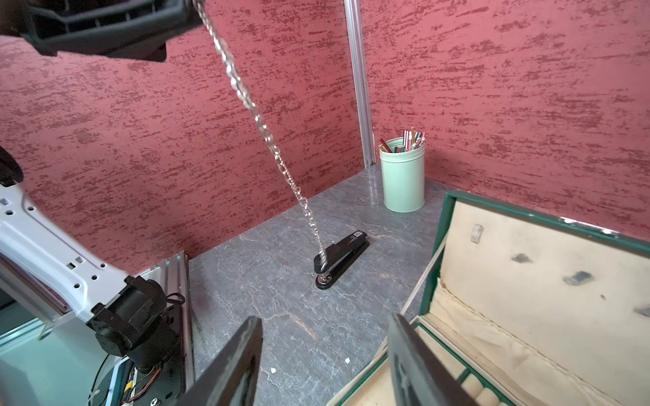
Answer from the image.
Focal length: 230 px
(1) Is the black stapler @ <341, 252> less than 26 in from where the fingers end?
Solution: Yep
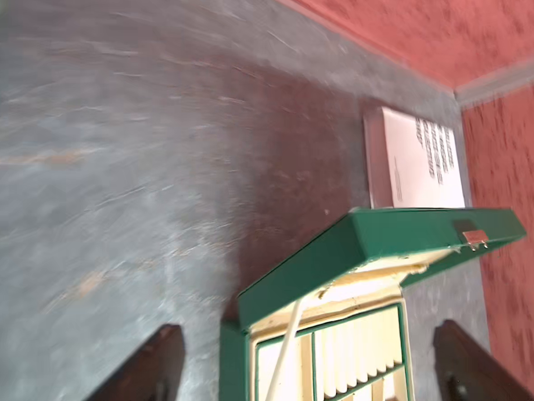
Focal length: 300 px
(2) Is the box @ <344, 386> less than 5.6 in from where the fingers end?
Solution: Nope
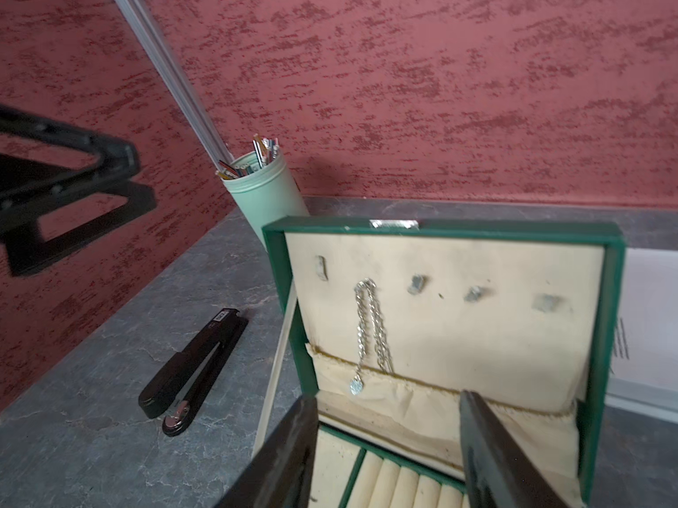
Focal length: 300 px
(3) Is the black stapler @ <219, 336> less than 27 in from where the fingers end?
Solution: Yep
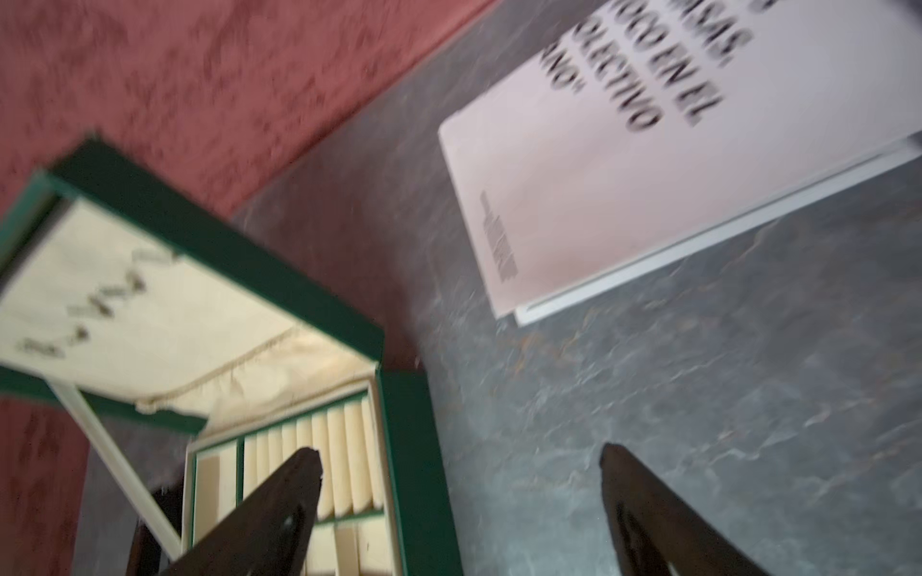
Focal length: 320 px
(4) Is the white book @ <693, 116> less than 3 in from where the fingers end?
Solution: Nope
